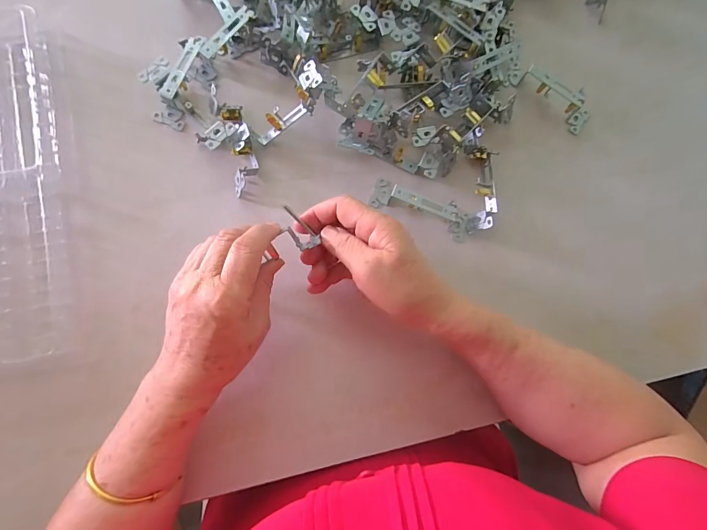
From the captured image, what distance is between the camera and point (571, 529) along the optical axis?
20.3 cm

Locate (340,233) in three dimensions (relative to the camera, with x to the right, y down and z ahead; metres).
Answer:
(-0.011, -0.026, 0.306)

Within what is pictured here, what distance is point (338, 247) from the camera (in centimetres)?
29.5

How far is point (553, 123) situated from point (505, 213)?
0.124 metres

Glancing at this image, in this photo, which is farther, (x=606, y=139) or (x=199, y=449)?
(x=606, y=139)

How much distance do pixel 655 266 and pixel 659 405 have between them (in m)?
0.165

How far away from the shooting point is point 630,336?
1.296 ft

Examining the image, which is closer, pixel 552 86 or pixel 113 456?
pixel 113 456

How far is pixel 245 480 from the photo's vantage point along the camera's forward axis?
320 millimetres

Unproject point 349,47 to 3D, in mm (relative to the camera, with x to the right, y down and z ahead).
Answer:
(-4, -239, 399)

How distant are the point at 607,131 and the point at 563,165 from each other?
6.3cm

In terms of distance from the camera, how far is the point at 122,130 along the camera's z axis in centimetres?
36.6

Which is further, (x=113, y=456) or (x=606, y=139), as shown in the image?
(x=606, y=139)

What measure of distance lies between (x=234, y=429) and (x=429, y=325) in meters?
0.203

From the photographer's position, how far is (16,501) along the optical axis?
322 mm

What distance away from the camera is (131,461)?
0.257m

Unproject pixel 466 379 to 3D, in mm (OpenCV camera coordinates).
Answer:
(111, 113, 347)

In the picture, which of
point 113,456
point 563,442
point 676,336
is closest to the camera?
point 113,456

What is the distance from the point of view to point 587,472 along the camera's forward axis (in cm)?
31.6

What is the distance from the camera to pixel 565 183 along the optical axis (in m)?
0.397

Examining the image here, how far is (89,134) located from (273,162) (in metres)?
0.186

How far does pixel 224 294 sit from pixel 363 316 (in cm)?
13.9

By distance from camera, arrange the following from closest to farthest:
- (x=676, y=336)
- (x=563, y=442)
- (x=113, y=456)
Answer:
(x=113, y=456), (x=563, y=442), (x=676, y=336)
